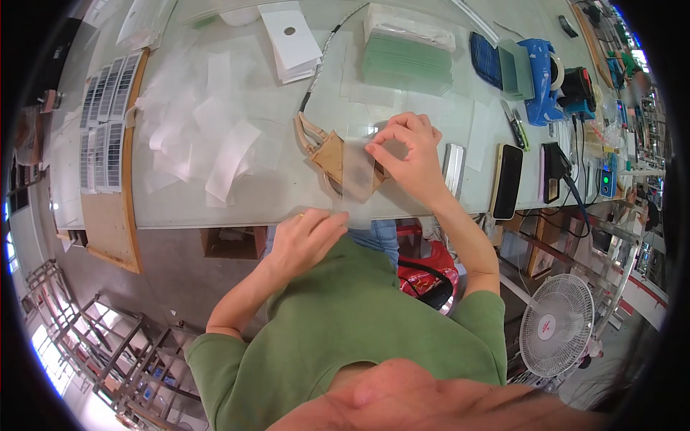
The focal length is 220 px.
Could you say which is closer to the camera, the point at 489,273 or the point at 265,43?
the point at 265,43

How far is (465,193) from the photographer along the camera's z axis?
37.3cm

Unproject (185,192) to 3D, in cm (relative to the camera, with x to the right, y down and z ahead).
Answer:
(-27.4, -3.2, 31.0)

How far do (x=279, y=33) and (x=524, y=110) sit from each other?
522 millimetres

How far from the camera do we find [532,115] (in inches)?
13.17

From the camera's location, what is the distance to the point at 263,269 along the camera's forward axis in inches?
12.45

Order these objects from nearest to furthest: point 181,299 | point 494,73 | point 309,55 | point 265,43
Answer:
point 309,55
point 265,43
point 494,73
point 181,299

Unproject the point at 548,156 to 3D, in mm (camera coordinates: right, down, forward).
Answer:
(518, -137, 357)

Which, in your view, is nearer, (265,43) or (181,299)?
(265,43)

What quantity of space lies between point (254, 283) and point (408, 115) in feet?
1.10

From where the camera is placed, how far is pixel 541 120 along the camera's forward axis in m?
0.32

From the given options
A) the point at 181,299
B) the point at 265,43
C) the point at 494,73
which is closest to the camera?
the point at 265,43

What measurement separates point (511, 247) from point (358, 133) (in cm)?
148.0

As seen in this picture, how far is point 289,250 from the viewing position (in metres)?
0.28

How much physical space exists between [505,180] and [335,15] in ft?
1.48

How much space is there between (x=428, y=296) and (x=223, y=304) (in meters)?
0.77

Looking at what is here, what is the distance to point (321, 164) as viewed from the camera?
0.30m

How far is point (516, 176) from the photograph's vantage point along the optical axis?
14.37 inches

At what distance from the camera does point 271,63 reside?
285mm

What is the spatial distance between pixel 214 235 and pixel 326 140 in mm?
928

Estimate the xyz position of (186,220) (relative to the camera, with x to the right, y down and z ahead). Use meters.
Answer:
(-0.288, 0.017, 0.333)

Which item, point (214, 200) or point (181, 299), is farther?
point (181, 299)

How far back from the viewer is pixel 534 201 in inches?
15.81
